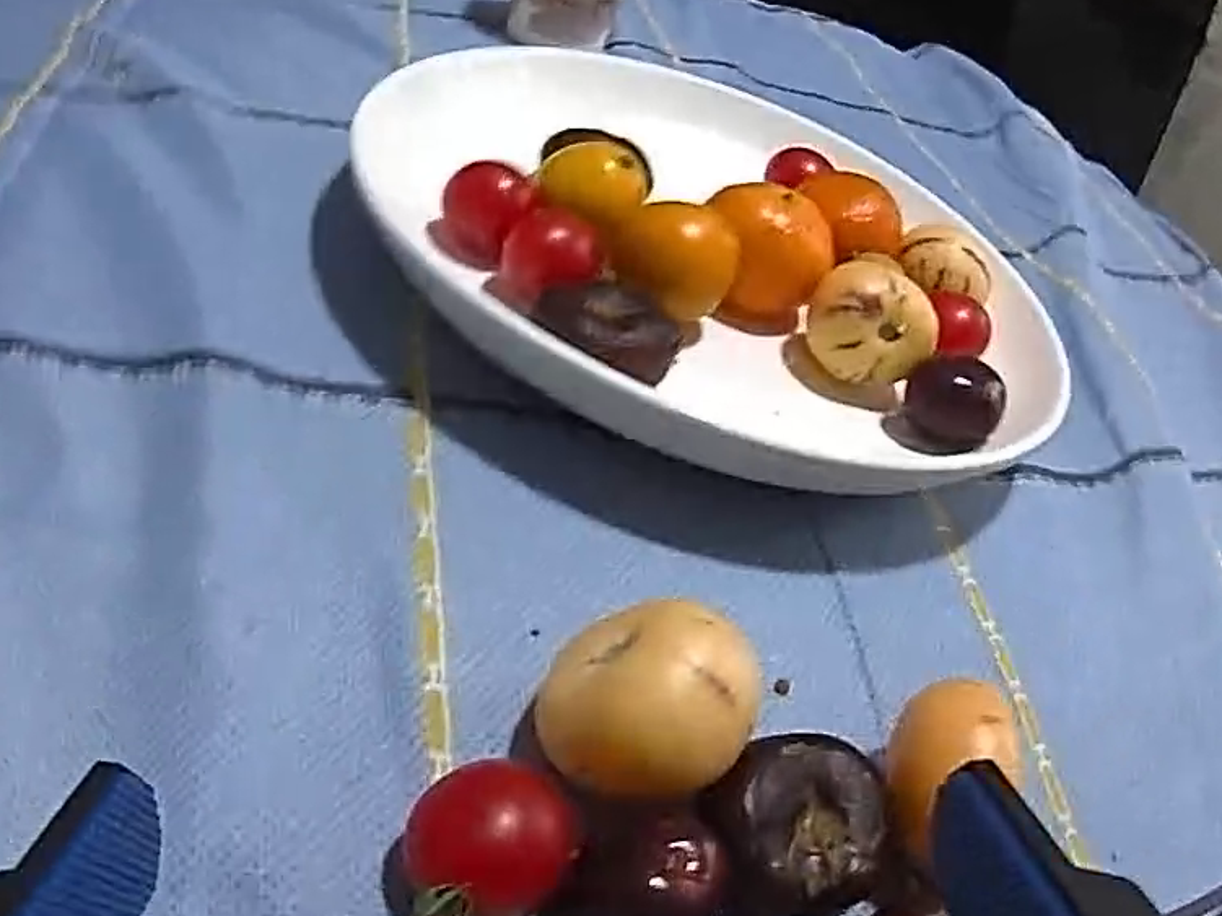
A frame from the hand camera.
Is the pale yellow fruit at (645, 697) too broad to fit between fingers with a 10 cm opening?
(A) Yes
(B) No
B
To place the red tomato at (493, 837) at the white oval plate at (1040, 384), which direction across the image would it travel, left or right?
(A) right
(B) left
A
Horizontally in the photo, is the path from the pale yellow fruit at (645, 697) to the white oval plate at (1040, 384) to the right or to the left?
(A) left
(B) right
B
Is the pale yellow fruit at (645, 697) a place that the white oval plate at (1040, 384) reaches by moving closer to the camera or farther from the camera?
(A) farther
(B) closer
B
